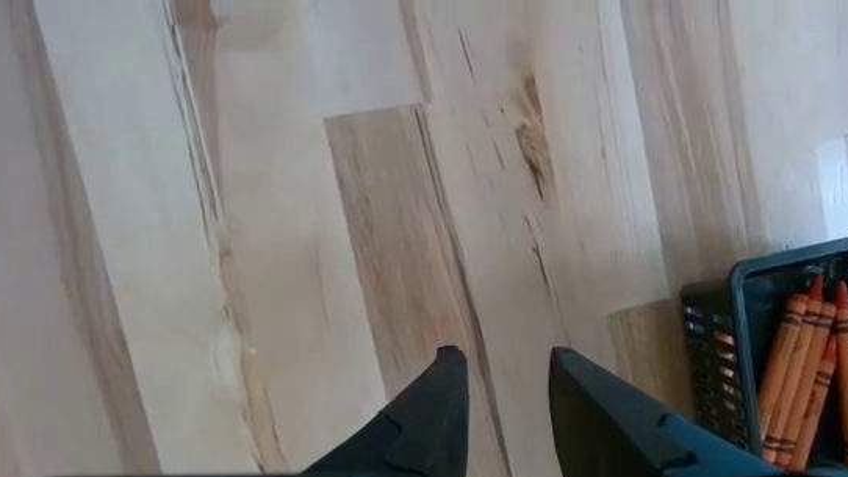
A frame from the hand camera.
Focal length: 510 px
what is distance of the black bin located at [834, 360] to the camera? 23.6 centimeters
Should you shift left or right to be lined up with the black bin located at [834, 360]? Right
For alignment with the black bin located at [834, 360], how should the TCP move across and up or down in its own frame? Right 16.1 centimeters, down 6.1 centimeters
